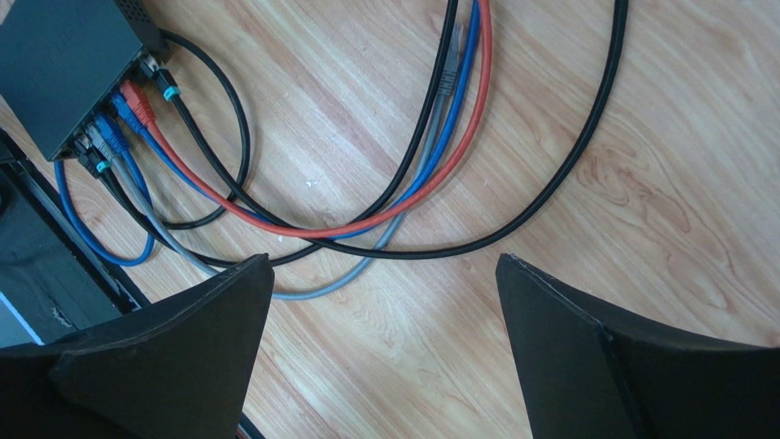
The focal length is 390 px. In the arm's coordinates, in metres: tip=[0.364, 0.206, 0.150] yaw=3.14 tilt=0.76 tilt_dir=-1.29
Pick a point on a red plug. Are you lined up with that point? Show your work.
Red plug: pixel (134, 95)
Going straight down, the gripper lands at: (435, 213)
Gap right in the image ~ -0.229 m
Gap up in the image ~ 0.088 m
Image right, in the arm's axes = (cos(yaw), sin(yaw)) = (cos(3.14), sin(3.14)) = (-1.000, 0.002)
Image up, in the arm's axes = (-sin(yaw), cos(yaw)) = (-0.002, -1.000)
Move = gap right * image right + gap up * image up = -0.229 * (-1.000, 0.002) + 0.088 * (-0.002, -1.000) = (0.229, -0.088) m
New position = tip + move = (0.364, 0.206) + (0.229, -0.088) = (0.593, 0.118) m
Distance to move = sqrt(0.229**2 + (-0.088)**2) = 0.245 m
Lined up (within 0.02 m)? 0.245 >= 0.02, so no
